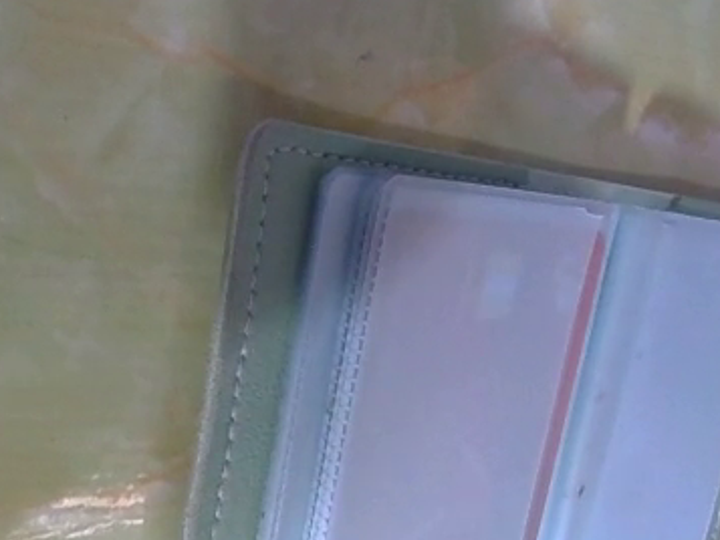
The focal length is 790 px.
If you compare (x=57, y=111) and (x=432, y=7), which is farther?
(x=432, y=7)

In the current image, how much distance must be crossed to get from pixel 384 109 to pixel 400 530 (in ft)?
0.22

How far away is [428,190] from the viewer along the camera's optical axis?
0.11 metres

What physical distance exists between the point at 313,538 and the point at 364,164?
0.180 feet

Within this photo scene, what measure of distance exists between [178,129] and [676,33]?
108 mm

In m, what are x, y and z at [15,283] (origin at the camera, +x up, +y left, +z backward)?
(-0.002, 0.041, -0.091)

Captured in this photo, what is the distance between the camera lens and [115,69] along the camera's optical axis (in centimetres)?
9.3

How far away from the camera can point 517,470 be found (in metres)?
0.14

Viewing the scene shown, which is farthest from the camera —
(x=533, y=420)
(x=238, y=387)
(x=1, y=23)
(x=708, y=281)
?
(x=708, y=281)

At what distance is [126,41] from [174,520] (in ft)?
0.22

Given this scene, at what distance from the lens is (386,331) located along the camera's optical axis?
115 millimetres

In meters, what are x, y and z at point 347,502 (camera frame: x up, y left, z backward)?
(-0.035, 0.002, -0.118)

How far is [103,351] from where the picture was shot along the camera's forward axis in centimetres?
9.9

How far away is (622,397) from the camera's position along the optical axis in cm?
16.2

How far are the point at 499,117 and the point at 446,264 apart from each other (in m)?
0.03

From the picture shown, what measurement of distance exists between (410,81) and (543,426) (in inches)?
2.62

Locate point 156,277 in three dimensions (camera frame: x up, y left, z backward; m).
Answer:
(-0.001, 0.027, -0.102)

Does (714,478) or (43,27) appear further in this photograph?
(714,478)

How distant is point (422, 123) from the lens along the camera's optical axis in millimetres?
125

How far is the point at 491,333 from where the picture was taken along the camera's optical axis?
0.13 metres

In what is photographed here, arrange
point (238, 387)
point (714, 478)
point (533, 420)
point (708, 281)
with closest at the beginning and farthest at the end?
point (238, 387)
point (533, 420)
point (708, 281)
point (714, 478)

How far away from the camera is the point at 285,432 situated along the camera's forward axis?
4.30 inches

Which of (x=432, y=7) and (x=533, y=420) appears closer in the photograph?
(x=432, y=7)
